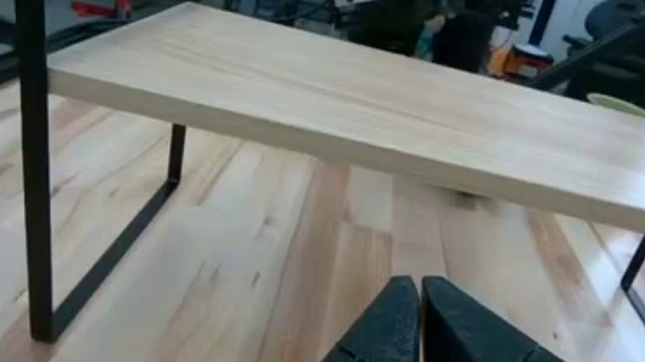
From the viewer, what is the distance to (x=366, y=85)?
0.34m

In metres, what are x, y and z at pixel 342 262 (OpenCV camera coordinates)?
(0.018, 0.069, 0.474)

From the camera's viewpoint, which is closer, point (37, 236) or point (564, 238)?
point (37, 236)

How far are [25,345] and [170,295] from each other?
0.304 feet

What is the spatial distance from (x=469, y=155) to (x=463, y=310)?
191 mm

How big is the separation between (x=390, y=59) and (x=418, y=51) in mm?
146

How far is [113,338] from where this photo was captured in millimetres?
333

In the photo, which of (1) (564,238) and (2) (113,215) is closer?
(2) (113,215)

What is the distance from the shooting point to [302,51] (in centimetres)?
38.7

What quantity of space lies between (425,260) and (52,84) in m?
0.35

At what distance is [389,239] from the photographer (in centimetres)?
52.8

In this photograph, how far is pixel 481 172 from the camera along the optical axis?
25.4 cm

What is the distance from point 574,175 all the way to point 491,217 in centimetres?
36.2

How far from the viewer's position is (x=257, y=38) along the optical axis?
1.275 feet

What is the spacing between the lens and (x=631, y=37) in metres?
0.73

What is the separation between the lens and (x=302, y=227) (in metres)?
0.51

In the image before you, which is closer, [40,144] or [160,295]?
[40,144]

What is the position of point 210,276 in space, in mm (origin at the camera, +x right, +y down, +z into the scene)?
(-80, 70, 414)

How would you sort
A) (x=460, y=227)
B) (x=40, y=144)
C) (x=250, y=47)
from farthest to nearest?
(x=460, y=227) → (x=250, y=47) → (x=40, y=144)

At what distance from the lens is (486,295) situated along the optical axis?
47.5cm

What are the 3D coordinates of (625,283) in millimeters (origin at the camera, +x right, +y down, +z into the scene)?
(306, 103, 539)

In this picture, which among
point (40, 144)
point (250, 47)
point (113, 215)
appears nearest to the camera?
point (40, 144)

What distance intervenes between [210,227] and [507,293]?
10.38 inches
